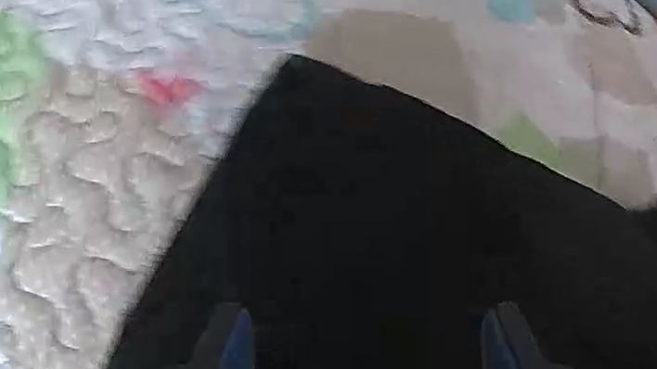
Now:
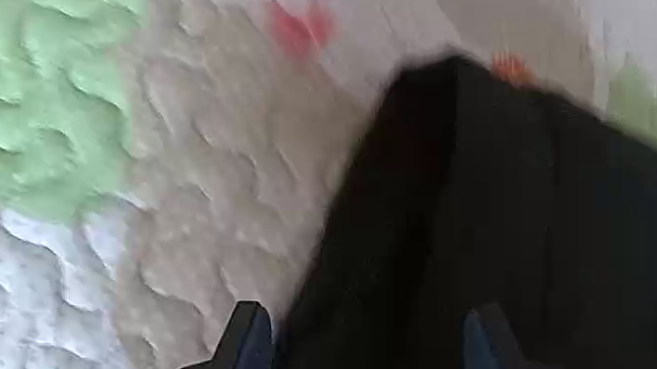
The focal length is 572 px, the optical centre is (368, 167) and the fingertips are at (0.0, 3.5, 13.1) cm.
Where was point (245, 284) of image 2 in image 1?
[94, 287]
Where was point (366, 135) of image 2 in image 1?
[211, 176]
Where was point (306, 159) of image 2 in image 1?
[157, 194]
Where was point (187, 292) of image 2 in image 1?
[46, 289]
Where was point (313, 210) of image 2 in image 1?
[158, 234]
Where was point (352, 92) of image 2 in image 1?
[208, 144]
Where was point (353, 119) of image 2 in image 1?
[204, 164]
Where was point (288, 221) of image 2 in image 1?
[134, 240]
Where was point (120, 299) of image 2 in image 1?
out of view
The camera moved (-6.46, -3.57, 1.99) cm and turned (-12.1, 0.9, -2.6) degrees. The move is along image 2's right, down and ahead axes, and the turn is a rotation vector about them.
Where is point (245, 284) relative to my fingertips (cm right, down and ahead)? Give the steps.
Same point in image 1: (94, 287)
Lens distortion: too large to triangulate
Depth by eye: about 16.8 cm
Right of the camera = (x - centre x) * depth / focal length = (245 - 368) * 16.8 / 572 = -3.6 cm
Down from the camera = (y - centre y) * depth / focal length = (284 - 167) * 16.8 / 572 = 3.4 cm
Offset = (right, down, depth) - fingertips = (-3.6, 3.4, 16.8) - (0.0, 3.5, 13.1) = (-3.6, -0.1, 3.7) cm
Between the fingers? no
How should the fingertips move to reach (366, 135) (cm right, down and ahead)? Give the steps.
Same point in image 1: (211, 176)
Lens distortion: small
Corrected for the turn = (211, 176) rotated by (12.1, -0.9, 2.6) degrees = (200, 46)
Parallax in x = 200 - 366 = -166 px
Pixels from centre = 200 - 368 = -168 px
Depth = (focal length * move right - pixels from centre * move ahead) / parallax = (572 * (-6.46) - (-168) * 1.99) / (-166) = (-3695.12 - (-334.32)) / (-166) = -3360.8 / (-166) = 20.2 cm
Right of the camera = (x - centre x) * depth / focal length = (366 - 368) * 20.2 / 572 = -0.1 cm
Down from the camera = (y - centre y) * depth / focal length = (135 - 167) * 20.2 / 572 = -1.1 cm
Offset = (right, down, depth) - fingertips = (-0.1, -1.1, 20.2) - (0.0, 3.5, 13.1) = (-0.1, -4.6, 7.1) cm
Between the fingers? no
